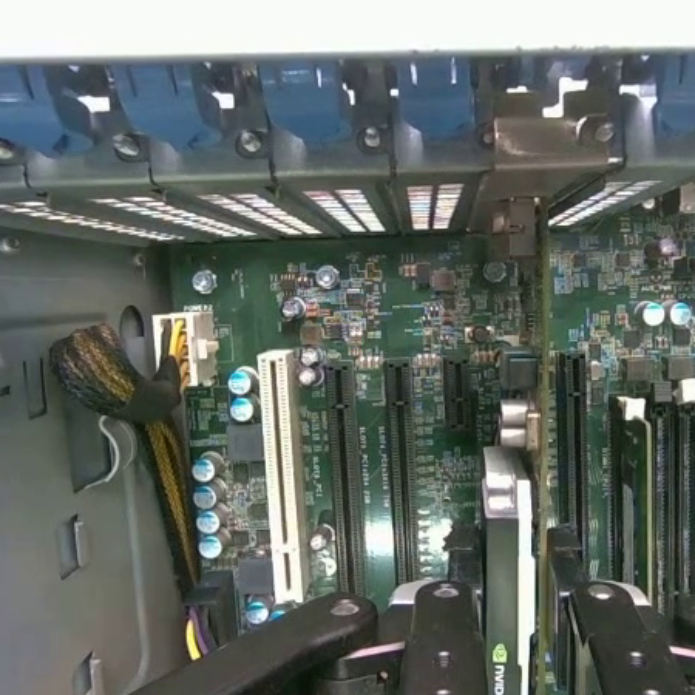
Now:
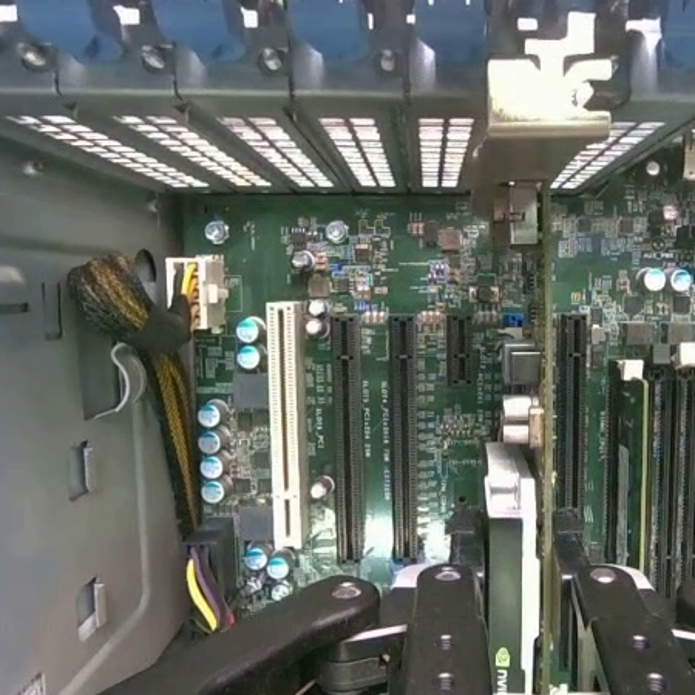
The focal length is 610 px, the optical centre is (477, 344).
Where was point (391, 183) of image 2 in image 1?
[381, 228]
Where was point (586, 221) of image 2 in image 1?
[581, 256]
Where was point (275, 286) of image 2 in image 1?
[266, 335]
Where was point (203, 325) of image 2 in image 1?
[193, 382]
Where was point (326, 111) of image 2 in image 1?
[310, 187]
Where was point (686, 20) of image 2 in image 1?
[683, 89]
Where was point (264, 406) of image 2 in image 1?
[260, 458]
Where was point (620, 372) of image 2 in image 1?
[621, 411]
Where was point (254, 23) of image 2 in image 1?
[230, 105]
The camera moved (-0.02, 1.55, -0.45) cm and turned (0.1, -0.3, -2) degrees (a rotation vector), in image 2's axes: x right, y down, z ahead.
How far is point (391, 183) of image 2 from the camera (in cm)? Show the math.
In image 1: (381, 228)
Lens distortion: small
Without the rotation = (381, 228) rotated by (-0.1, 0.3, 2) degrees = (388, 226)
Disparity in y = 226 - 183 = 43 px
Pixels from centre = 226 - 344 = -118 px
Depth = (focal length * move down - pixels from centre * move ahead) / disparity = (610 * 1.55 - (-118) * (-0.45)) / 43 = (945.5 - 53.1) / 43 = 892.4 / 43 = 20.8 cm
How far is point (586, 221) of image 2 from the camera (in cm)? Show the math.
In image 1: (581, 256)
Lens distortion: small
Without the rotation = (581, 256) rotated by (-0.1, 0.3, 2) degrees = (587, 261)
Disparity in y = 261 - 221 = 40 px
Pixels from centre = 261 - 344 = -83 px
Depth = (focal length * move down - pixels from centre * move ahead) / disparity = (610 * 1.55 - (-83) * (-0.45)) / 40 = (945.5 - 37.35) / 40 = 908.15 / 40 = 22.7 cm
